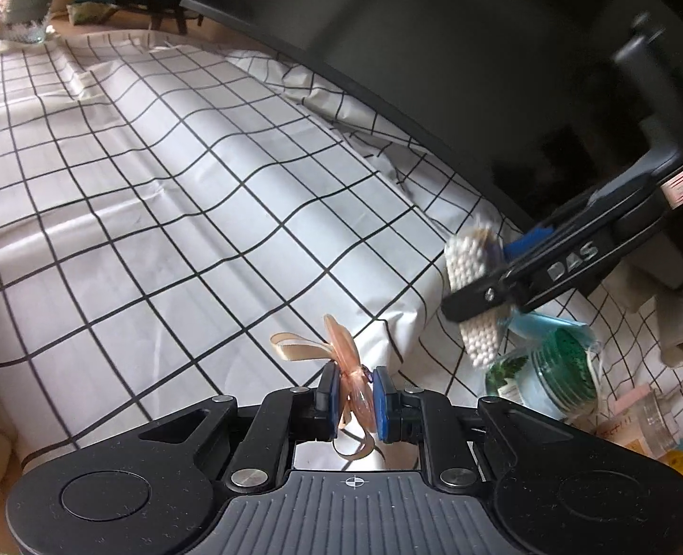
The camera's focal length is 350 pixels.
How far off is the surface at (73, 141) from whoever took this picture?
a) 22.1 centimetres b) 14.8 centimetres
a
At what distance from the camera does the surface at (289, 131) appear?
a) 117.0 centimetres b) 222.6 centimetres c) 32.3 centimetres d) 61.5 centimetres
c
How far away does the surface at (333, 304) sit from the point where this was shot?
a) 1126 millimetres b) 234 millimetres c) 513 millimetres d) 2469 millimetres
b
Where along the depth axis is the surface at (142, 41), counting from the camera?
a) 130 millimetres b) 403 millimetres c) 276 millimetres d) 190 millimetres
b
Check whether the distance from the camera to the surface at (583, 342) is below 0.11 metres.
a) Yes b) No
b
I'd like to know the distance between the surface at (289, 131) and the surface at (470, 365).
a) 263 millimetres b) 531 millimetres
a
